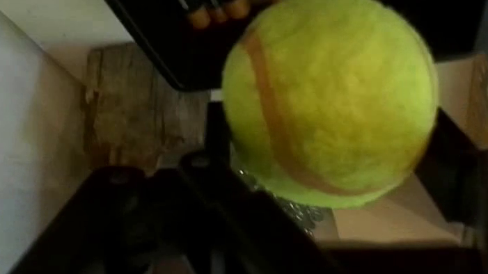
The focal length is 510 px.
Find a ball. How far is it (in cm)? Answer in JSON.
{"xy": [329, 72], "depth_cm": 13.0}
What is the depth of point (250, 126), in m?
0.140
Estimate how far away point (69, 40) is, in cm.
33.3
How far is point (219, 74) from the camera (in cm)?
28.9
